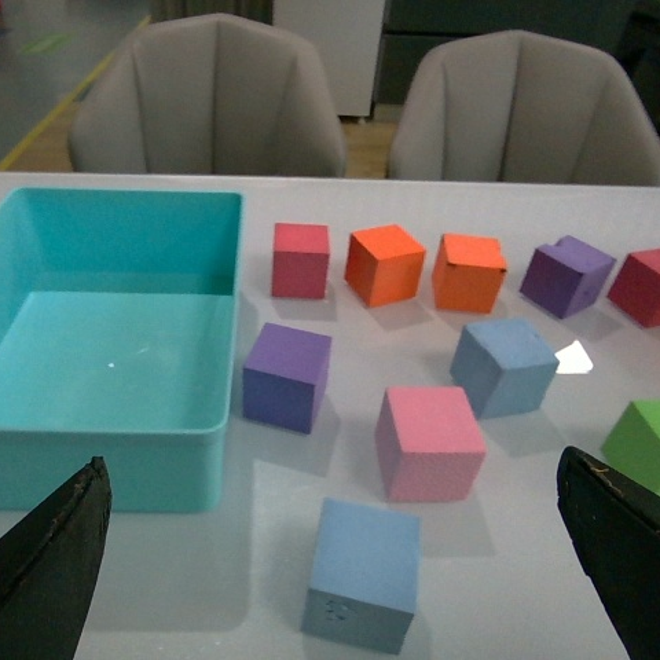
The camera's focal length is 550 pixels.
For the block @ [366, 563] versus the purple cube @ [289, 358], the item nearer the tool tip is the block.
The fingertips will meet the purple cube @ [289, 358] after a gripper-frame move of 0.7 cm to the right, 16.2 cm down and 29.1 cm forward.
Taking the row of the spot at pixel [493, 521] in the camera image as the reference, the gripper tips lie above it.
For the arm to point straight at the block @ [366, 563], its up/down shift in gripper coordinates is 19.4 cm down.
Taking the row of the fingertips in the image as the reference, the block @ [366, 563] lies below it.
